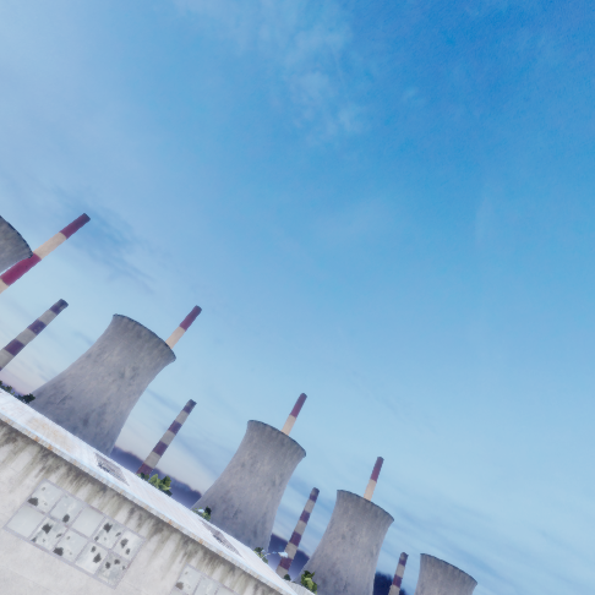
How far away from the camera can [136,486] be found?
77.0ft

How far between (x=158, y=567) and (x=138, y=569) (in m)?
0.88

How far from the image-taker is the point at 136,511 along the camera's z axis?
20.4 meters

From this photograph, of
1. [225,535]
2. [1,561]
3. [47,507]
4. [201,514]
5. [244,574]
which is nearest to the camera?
[1,561]

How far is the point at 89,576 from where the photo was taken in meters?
19.1

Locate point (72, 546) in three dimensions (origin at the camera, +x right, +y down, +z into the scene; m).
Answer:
(-16.61, 18.28, 32.16)

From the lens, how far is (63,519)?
32.2m

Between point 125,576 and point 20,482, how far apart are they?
6.38 metres

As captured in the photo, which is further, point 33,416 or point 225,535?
point 225,535

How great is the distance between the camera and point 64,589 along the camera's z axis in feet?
60.6

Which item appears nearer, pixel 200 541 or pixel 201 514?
pixel 200 541

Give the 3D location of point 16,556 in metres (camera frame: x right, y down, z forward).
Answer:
(-11.48, 10.48, 17.91)

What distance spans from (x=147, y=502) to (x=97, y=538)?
16656 mm

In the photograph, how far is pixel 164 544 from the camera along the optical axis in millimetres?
20730

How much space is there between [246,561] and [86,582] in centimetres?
844

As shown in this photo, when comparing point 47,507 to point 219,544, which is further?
point 47,507

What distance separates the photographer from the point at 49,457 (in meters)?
19.1

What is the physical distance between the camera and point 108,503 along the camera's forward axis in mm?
19887

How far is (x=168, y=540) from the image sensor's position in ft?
68.4

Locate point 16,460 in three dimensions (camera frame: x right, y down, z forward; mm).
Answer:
(-12122, 6918, 18500)

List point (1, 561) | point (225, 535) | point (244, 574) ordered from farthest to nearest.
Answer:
point (225, 535) → point (244, 574) → point (1, 561)

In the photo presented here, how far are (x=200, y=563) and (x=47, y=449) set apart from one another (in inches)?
371

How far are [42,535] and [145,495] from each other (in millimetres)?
15123
